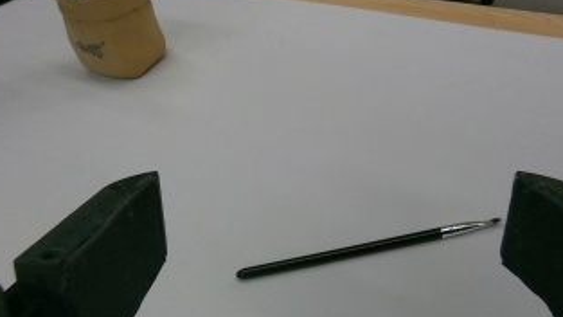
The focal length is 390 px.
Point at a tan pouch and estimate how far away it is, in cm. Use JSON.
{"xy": [117, 40], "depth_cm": 33.6}
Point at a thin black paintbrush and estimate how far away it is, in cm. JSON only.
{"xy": [432, 235], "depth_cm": 21.7}
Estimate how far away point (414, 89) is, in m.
0.317
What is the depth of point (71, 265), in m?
0.060
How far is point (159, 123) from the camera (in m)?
0.313
